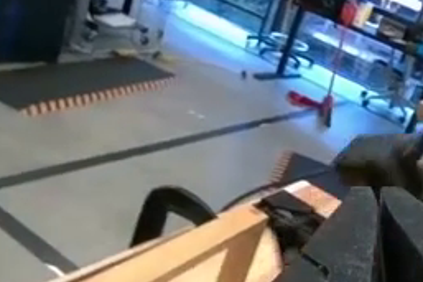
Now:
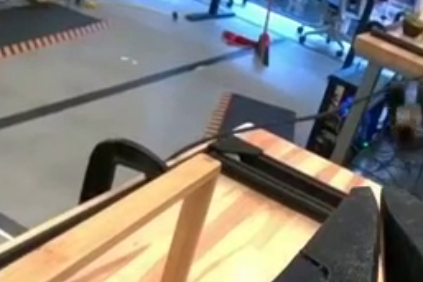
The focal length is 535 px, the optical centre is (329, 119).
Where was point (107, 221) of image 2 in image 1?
[146, 266]
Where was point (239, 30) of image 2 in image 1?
[304, 91]
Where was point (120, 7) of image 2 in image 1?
[194, 64]
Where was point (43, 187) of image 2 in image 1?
[104, 230]
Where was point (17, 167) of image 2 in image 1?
[81, 209]
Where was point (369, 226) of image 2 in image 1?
on the gripper
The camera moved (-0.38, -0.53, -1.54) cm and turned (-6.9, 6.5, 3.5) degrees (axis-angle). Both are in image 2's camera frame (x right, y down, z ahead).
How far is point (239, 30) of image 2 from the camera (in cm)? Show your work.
Same point in image 1: (304, 91)
Lens distortion: small
Without the rotation = (304, 91) rotated by (6.9, -6.5, -3.5) degrees = (238, 28)
Shift in y = 28 - 30 = -2 px, too small to triangulate
Estimated depth ≈ 484.0 cm
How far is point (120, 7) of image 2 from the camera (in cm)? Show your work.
Same point in image 1: (194, 64)
Lens distortion: small
Without the rotation = (194, 64) rotated by (6.9, -6.5, -3.5) degrees = (118, 5)
Shift in x = 118 - 120 = -2 px, too small to triangulate
Estimated depth ≈ 454.7 cm
